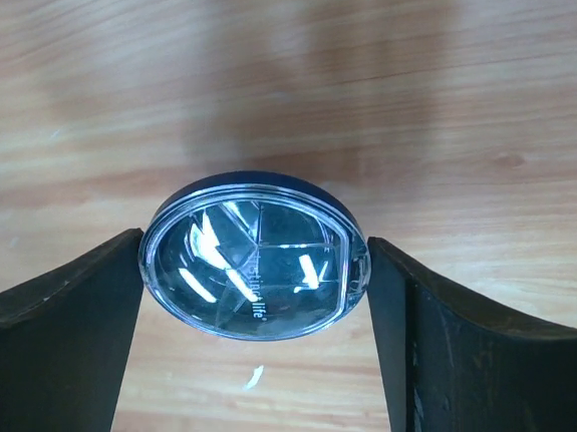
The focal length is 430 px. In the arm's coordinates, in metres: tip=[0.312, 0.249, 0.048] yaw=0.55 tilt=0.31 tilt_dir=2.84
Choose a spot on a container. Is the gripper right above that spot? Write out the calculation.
Container: at (254, 262)
Going straight down, the gripper lands at: (255, 241)
Gap right in the picture ≈ 0.001 m
Gap up in the picture ≈ -0.002 m
Picture right, in the arm's axes = (cos(yaw), sin(yaw)) = (cos(0.55), sin(0.55)) = (0.853, 0.523)
Picture up, in the arm's axes = (-sin(yaw), cos(yaw)) = (-0.523, 0.853)
Move = gap right × picture right + gap up × picture up = 0.001 × (0.853, 0.523) + (-0.002) × (-0.523, 0.853) = (0.002, -0.001) m
Goal = tip + move = (0.312, 0.249) + (0.002, -0.001) = (0.314, 0.248) m
Length of the move = √(0.002² + (-0.001)²) = 0.002 m
Lined up (within 0.02 m)? 0.002 < 0.02, so yes
